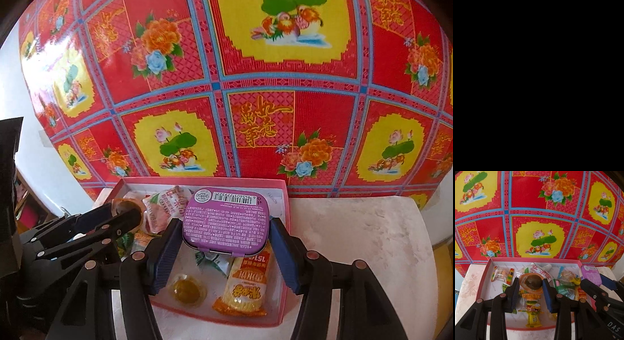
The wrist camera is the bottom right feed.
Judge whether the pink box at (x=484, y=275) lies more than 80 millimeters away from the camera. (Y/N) Y
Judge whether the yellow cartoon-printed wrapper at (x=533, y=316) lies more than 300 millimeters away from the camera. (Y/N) N
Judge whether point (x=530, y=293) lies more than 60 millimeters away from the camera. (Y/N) Y
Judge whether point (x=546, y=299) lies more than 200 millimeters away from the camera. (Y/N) N
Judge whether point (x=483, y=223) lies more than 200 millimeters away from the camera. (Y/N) N
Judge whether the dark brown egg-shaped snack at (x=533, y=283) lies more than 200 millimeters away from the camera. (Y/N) N
